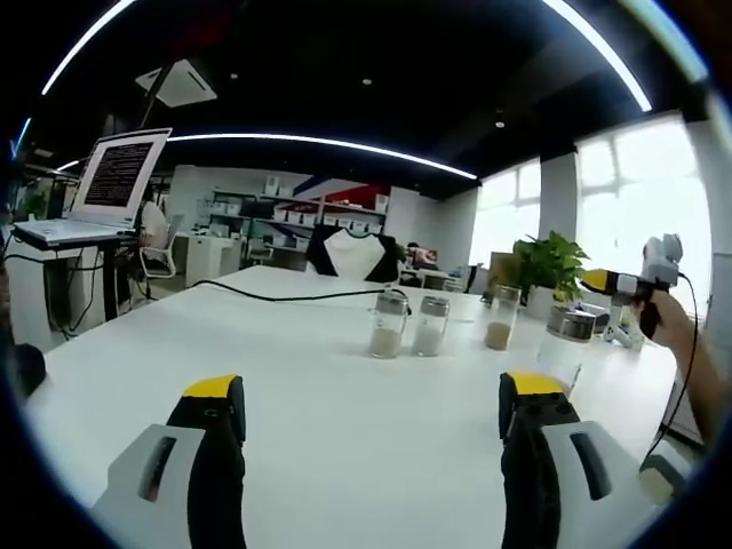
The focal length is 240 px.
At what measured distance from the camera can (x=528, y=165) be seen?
2.702 m

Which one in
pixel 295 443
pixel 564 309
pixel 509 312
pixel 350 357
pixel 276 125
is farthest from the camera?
pixel 276 125

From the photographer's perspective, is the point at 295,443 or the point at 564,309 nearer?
the point at 295,443

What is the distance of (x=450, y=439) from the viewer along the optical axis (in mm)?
167

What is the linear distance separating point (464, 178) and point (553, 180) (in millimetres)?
2211

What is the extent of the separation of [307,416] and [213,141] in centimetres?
547.2

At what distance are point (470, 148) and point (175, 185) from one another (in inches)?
250.41

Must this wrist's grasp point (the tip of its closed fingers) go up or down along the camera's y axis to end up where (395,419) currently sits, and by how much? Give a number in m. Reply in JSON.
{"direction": "down", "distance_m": 0.087}

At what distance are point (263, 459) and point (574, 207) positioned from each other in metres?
3.045

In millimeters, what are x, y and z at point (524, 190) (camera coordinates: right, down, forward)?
(2147, -1165, 2808)

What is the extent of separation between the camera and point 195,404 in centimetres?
6.3

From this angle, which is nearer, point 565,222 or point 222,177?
point 565,222

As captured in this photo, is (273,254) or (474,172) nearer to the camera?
(474,172)

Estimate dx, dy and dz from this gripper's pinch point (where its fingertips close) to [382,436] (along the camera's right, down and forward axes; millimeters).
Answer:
(10, 88, 45)

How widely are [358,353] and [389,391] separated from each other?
0.328 ft

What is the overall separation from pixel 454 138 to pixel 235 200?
4503mm

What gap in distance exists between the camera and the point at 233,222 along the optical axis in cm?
446.9

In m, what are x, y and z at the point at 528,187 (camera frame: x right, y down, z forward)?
(2.167, -1.189, 2.706)

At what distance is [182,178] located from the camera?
4.120 meters

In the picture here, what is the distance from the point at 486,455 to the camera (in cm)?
14.1

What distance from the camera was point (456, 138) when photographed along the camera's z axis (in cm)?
293.0

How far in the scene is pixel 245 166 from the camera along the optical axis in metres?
4.403

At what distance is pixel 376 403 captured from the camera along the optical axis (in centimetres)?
21.9

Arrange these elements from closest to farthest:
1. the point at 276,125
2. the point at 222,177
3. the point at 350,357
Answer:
1. the point at 350,357
2. the point at 276,125
3. the point at 222,177

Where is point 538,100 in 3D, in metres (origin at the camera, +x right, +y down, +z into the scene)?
(1.705, -1.785, 1.565)

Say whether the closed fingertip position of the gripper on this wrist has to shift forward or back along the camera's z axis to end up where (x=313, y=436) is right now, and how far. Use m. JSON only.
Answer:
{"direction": "forward", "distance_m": 0.031}

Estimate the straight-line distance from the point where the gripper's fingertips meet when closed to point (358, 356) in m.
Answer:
0.214
